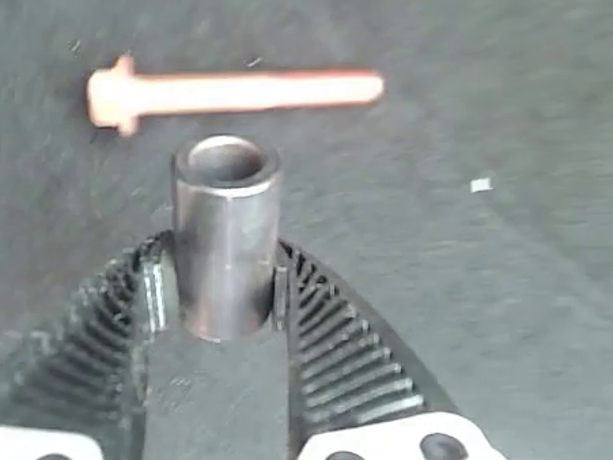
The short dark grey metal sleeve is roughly 1.8cm across.
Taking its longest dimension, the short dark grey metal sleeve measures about 3.9cm.
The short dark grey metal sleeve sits 10.5cm from the camera.
